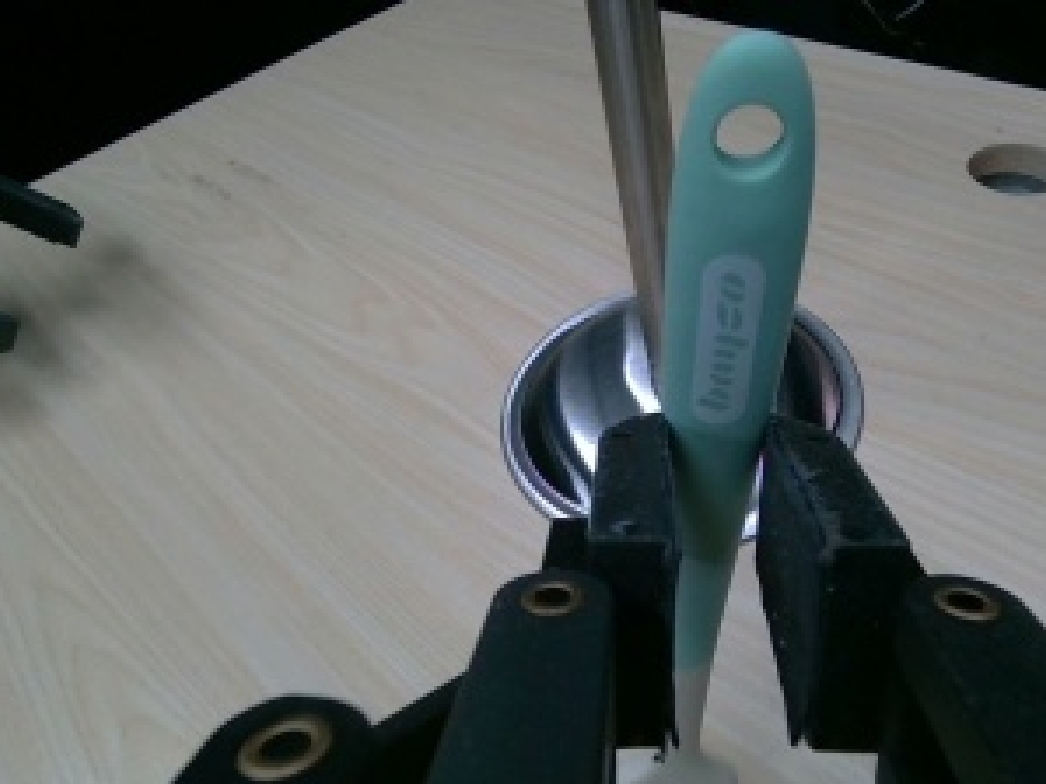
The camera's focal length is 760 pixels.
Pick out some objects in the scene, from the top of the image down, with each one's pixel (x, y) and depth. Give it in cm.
metal rod: [652, 145], 23.4 cm
stainless steel bowl: [592, 372], 32.3 cm

